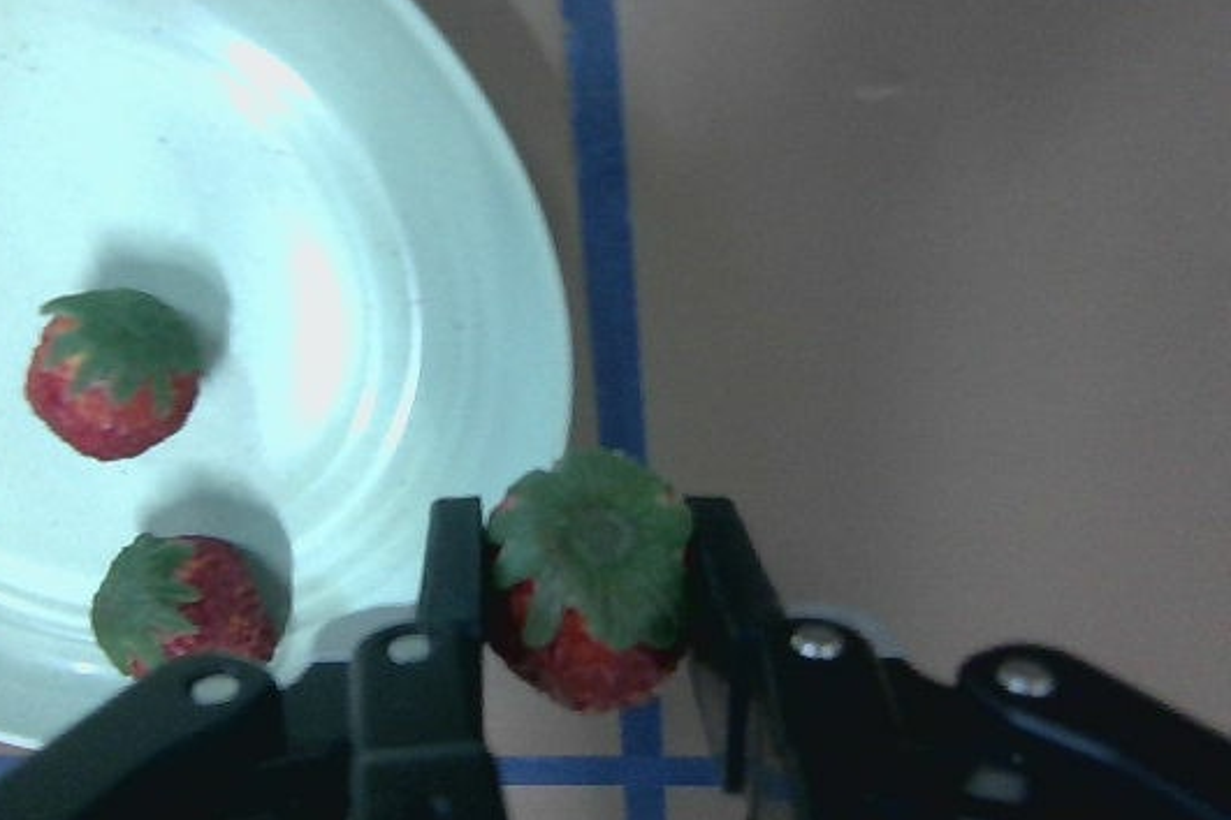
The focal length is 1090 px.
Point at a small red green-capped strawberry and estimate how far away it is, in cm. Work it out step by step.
Position in the image: (114, 364)
Endpoints: (94, 458), (133, 291)
Size in pixels = √((133 − 94)² + (458 − 291)²) = 171 px
True size ≈ 3.1 cm
Distance from the camera = focal length × true size ÷ size in pixels = 1090 × 3.1 ÷ 171 = 19.8 cm
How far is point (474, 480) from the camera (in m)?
0.210
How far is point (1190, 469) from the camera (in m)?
0.214
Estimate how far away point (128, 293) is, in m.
0.203
